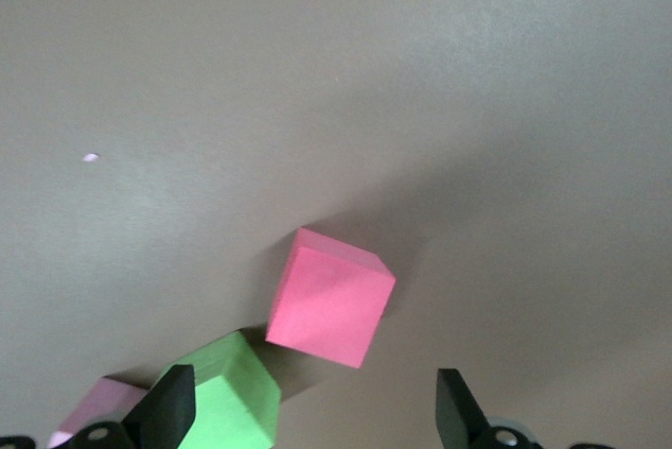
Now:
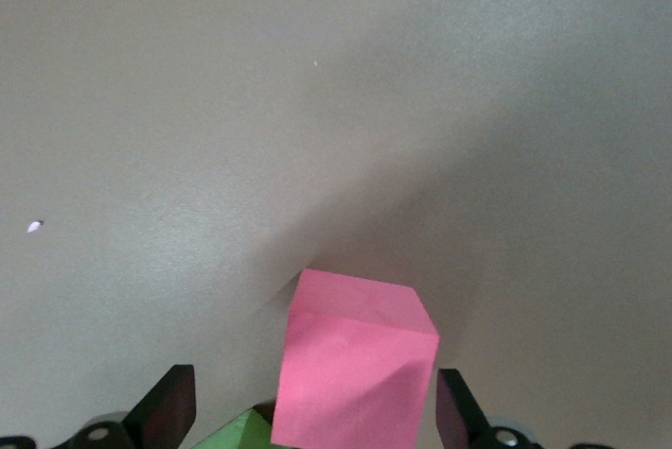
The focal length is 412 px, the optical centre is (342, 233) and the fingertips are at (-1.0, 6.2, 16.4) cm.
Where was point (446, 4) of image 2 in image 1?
[433, 59]
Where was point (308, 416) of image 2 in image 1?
[297, 322]
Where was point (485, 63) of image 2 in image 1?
[453, 105]
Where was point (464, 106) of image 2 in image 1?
[434, 132]
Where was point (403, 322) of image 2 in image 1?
[372, 267]
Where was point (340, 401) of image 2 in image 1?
[321, 314]
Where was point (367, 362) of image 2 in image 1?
[344, 290]
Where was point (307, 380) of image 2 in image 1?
[301, 295]
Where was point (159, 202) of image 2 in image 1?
[197, 157]
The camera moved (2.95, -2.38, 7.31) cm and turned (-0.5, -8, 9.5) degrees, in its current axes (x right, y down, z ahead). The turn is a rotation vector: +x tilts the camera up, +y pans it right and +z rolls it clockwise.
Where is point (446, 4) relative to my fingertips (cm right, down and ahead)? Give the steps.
Match in image 1: (433, 59)
Lens distortion: small
Without the rotation = (433, 59) rotated by (0.5, 8, -9.5) degrees = (464, 30)
Parallax in y = 30 - 4 = 26 px
Pixels from centre = 30 - 233 = -203 px
Depth = (focal length × move down - pixels from centre × move ahead) / parallax = (412 × (-2.38) - (-203) × 7.31) / 26 = (-980.56 - (-1483.93)) / 26 = 503.37 / 26 = 19.4 cm
Right of the camera = (x - centre x) × depth / focal length = (446 - 342) × 19.4 / 412 = 4.9 cm
Down from the camera = (y - centre y) × depth / focal length = (4 - 233) × 19.4 / 412 = -10.8 cm
Offset = (right, down, depth) - fingertips = (4.9, -10.8, 19.4) - (-1.0, 6.2, 16.4) = (5.9, -17.0, 3.0) cm
Between the fingers? no
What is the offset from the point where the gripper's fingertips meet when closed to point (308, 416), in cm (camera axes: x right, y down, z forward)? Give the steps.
Match in image 1: (297, 322)
Lens distortion: small
Without the rotation = (297, 322) rotated by (0.5, 8, -9.5) degrees = (369, 319)
Parallax in y = 319 - 416 = -97 px
Pixels from centre = 319 - 233 = 86 px
Depth = (focal length × move down - pixels from centre × move ahead) / parallax = (412 × (-2.38) - 86 × 7.31) / (-97) = (-980.56 - 628.66) / (-97) = -1609.22 / (-97) = 16.6 cm
Right of the camera = (x - centre x) × depth / focal length = (308 - 342) × 16.6 / 412 = -1.4 cm
Down from the camera = (y - centre y) × depth / focal length = (416 - 233) × 16.6 / 412 = 7.4 cm
Offset = (right, down, depth) - fingertips = (-1.4, 7.4, 16.6) - (-1.0, 6.2, 16.4) = (-0.4, 1.2, 0.2) cm
Between the fingers? maybe
